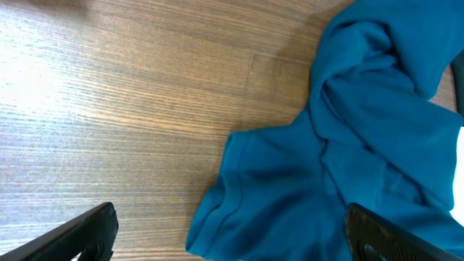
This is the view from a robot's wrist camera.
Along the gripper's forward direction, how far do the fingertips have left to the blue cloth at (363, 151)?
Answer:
around 173mm
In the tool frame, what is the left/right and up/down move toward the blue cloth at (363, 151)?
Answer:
right by 159mm, down by 75mm
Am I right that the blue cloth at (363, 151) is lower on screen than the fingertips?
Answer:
no
